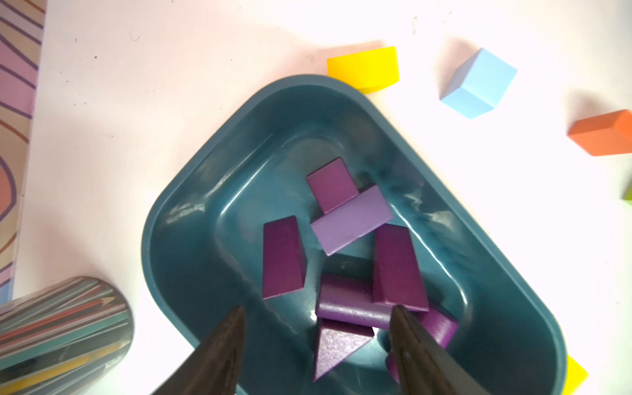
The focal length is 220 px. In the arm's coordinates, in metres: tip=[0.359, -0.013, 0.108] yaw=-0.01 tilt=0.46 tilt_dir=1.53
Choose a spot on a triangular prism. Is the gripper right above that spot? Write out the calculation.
Triangular prism: pixel (336, 349)
Where the gripper would land: (316, 255)
Gap right in the image ≈ 0.016 m
Gap up in the image ≈ -0.061 m
Image right, in the arm's axes = (cos(yaw), sin(yaw)) = (cos(-0.01), sin(-0.01)) = (1.000, -0.010)
Image up, in the arm's axes = (-sin(yaw), cos(yaw)) = (0.010, 1.000)
Move = gap right × image right + gap up × image up = 0.016 × (1.000, -0.010) + (-0.061) × (0.010, 1.000) = (0.015, -0.061) m
Goal = tip + move = (0.359, -0.013) + (0.015, -0.061) = (0.374, -0.074) m
Length of the move = √(0.015² + (-0.061)²) = 0.063 m
Lined up (within 0.02 m)? 0.063 ≥ 0.02, so no
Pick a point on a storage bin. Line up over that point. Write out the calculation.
Storage bin: pixel (184, 252)
Where the gripper would land: (316, 255)
Gap right in the image ≈ -0.093 m
Gap up in the image ≈ 0.011 m
Image right, in the arm's axes = (cos(yaw), sin(yaw)) = (cos(-0.01), sin(-0.01)) = (1.000, -0.010)
Image up, in the arm's axes = (-sin(yaw), cos(yaw)) = (0.010, 1.000)
Move = gap right × image right + gap up × image up = -0.093 × (1.000, -0.010) + 0.011 × (0.010, 1.000) = (-0.093, 0.012) m
Goal = tip + move = (0.359, -0.013) + (-0.093, 0.012) = (0.266, -0.001) m
Length of the move = √((-0.093)² + 0.012²) = 0.094 m
Lined up before moving (within 0.02 m)? 0.094 ≥ 0.02, so no
